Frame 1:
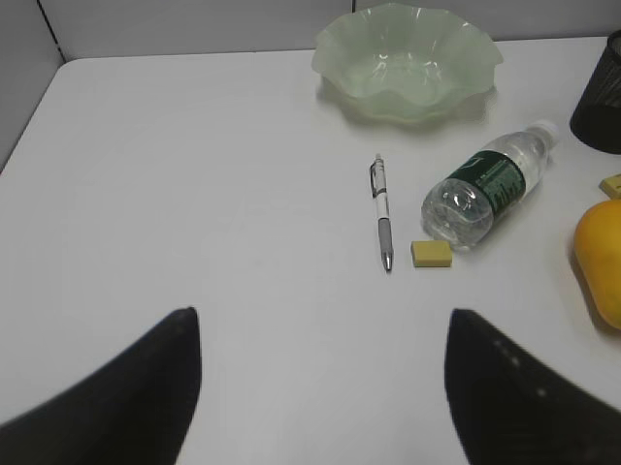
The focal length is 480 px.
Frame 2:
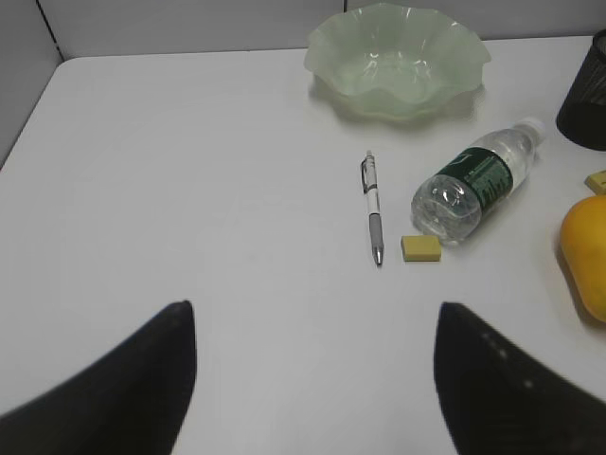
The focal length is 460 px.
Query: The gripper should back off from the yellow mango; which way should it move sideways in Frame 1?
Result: Left
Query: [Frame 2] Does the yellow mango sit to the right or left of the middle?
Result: Right
